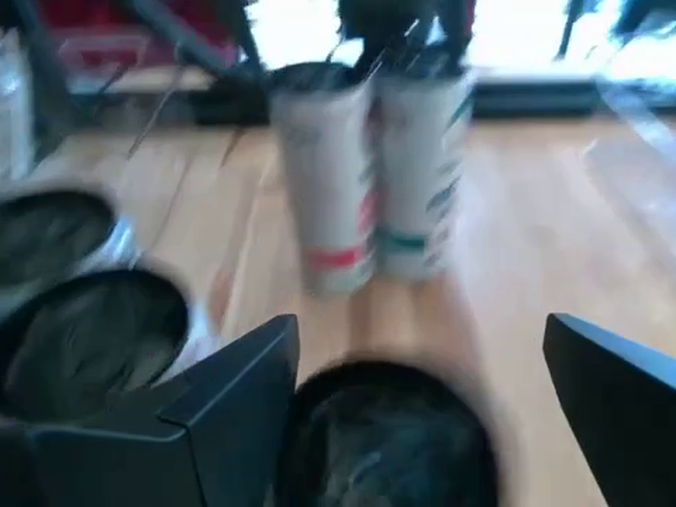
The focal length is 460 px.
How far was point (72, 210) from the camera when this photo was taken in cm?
17.9

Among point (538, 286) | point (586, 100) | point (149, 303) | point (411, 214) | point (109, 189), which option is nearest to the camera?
point (149, 303)

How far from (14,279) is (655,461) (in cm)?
17.5

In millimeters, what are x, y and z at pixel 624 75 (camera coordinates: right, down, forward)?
(371, -232, 555)

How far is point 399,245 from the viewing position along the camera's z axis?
1.059ft

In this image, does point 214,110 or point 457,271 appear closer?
point 457,271

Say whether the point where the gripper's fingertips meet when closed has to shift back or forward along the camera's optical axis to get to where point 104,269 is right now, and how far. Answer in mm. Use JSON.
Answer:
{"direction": "forward", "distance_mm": 45}

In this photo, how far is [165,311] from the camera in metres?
0.140

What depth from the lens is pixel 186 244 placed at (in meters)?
0.397

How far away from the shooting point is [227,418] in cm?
7.1

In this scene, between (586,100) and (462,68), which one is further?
(586,100)

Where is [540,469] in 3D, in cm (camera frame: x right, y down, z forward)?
(11.1, 11.9, 24.0)

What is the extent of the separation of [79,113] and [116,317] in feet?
1.595

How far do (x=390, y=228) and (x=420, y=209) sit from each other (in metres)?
0.029

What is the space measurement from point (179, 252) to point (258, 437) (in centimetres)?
32.9

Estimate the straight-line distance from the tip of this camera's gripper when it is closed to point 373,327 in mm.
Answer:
214

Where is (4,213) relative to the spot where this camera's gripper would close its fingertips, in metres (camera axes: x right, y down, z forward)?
(-0.140, -0.033, 0.068)

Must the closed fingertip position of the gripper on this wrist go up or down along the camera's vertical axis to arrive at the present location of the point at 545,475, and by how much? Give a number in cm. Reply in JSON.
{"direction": "down", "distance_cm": 10.2}

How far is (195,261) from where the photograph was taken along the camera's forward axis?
15.02 inches

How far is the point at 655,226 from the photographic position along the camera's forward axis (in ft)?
1.221

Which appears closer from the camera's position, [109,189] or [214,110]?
[109,189]

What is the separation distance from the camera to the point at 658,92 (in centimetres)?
51.8

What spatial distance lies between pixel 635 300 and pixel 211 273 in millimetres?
322

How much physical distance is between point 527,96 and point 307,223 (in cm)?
37.7

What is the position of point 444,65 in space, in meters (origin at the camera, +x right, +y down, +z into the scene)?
(0.059, -0.104, 0.249)

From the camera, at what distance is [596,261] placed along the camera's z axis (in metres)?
0.349

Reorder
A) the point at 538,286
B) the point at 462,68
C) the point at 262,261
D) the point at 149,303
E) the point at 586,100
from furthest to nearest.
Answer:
the point at 586,100
the point at 262,261
the point at 538,286
the point at 462,68
the point at 149,303
